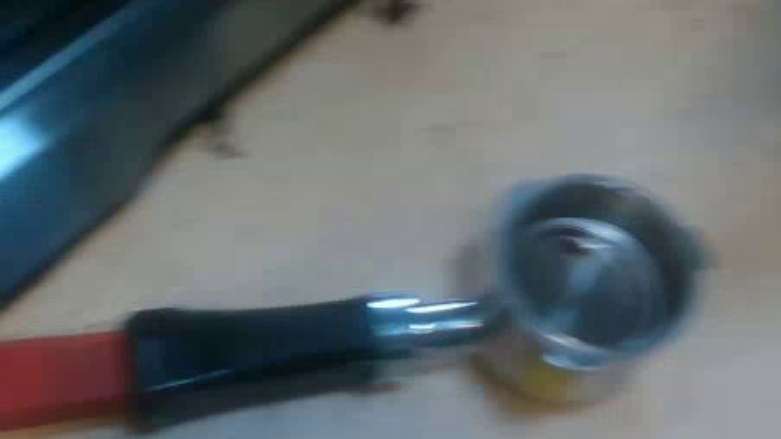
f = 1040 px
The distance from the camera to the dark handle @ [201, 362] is 28.6 cm.
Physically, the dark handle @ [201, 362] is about 6.7 cm in length.
